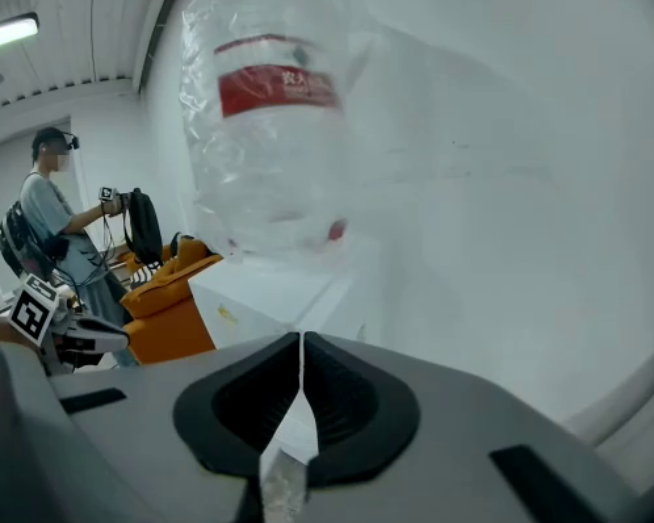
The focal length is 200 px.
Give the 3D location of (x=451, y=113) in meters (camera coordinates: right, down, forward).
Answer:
(0.224, -0.248, 0.264)

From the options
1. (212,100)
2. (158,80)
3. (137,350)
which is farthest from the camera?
(158,80)

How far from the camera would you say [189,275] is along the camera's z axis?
77.2cm

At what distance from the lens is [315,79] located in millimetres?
191

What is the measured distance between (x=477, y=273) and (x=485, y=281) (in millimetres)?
24

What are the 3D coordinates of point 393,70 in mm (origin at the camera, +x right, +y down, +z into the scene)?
(138, -358, 274)

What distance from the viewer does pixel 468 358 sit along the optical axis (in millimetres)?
419

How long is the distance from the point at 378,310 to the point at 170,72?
6.600ft

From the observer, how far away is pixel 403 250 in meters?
0.43

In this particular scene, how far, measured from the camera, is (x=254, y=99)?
0.17 m

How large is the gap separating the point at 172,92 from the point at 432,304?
1932 millimetres

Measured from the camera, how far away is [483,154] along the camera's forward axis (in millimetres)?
266

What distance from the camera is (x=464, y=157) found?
28.8 cm

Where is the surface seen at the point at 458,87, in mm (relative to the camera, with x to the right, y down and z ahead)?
(235, -285, 233)

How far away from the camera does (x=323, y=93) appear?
0.20 m

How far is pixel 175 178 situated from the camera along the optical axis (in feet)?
4.36

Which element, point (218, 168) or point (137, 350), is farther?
point (137, 350)

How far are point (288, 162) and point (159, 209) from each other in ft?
8.67

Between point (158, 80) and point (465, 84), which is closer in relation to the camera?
point (465, 84)

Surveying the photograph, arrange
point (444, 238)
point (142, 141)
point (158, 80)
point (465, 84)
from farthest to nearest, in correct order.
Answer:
point (142, 141), point (158, 80), point (444, 238), point (465, 84)

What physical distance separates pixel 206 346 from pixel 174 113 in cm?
159.3

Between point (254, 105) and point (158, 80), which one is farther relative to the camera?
point (158, 80)

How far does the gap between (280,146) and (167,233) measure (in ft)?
8.39
